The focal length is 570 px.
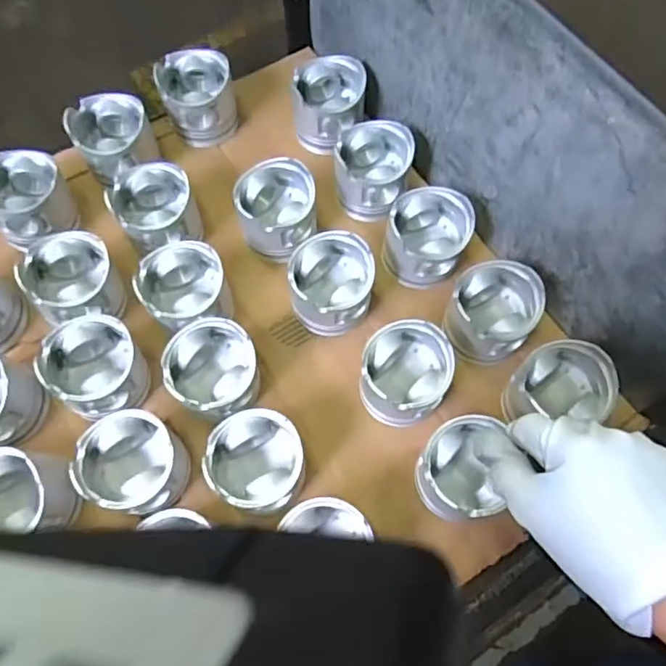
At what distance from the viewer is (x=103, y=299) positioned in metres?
0.626

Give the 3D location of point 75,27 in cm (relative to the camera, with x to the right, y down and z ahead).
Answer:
(-63.2, -75.0, 140.6)

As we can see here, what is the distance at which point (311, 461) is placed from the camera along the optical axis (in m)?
0.619

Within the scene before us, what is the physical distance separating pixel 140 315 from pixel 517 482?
47.9 cm

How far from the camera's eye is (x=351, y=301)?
617 millimetres

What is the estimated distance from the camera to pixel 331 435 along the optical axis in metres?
0.634

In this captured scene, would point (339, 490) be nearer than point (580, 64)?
No

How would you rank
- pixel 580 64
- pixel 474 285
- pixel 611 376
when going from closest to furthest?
pixel 580 64
pixel 611 376
pixel 474 285

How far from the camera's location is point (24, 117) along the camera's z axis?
138.1 centimetres

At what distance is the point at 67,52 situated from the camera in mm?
1410

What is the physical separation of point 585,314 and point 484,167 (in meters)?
0.196

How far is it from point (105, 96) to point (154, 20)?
2.812ft

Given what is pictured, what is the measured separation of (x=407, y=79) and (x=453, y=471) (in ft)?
1.493

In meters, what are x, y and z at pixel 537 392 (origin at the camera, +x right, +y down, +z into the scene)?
(0.220, 0.064, 0.616)

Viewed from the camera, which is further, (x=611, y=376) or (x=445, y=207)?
(x=445, y=207)

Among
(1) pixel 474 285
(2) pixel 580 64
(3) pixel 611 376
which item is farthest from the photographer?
(1) pixel 474 285

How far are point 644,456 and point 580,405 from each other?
26.7 cm

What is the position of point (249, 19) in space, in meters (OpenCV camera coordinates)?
(-0.194, -0.726, 1.330)

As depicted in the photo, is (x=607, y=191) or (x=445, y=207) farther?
(x=445, y=207)

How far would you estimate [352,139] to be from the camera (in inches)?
27.23

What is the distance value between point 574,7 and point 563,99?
1.422 meters

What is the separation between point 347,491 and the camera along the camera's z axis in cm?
61.4

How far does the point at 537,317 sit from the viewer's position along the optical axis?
58.9 centimetres
